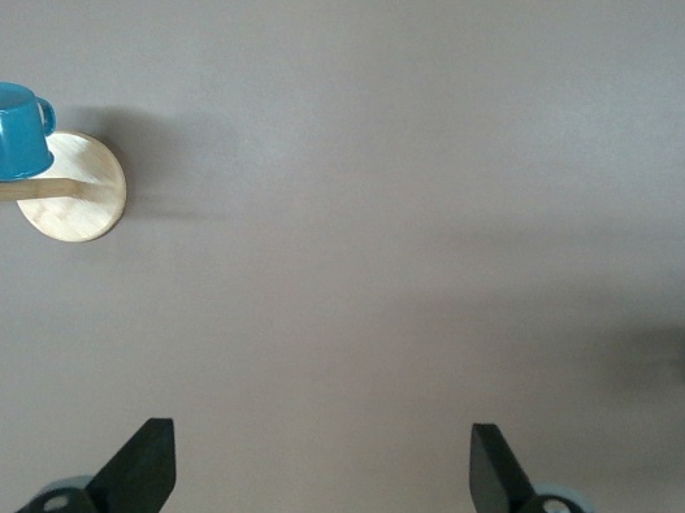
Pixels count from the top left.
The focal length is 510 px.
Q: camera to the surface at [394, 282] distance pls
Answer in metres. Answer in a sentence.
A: Along the camera's viewing axis, the surface at [394, 282] is 0.621 m out.
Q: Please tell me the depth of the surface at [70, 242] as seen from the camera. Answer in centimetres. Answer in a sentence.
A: In this image, the depth of the surface at [70, 242] is roughly 62.5 cm.
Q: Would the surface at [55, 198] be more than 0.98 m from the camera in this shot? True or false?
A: false
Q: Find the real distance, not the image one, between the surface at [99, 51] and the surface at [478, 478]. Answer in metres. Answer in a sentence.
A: The distance separating the surface at [99, 51] and the surface at [478, 478] is roughly 0.621 m.
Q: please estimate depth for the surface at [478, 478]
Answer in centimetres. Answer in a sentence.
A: The surface at [478, 478] is at a depth of 14.6 cm.
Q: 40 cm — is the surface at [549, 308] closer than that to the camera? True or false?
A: false
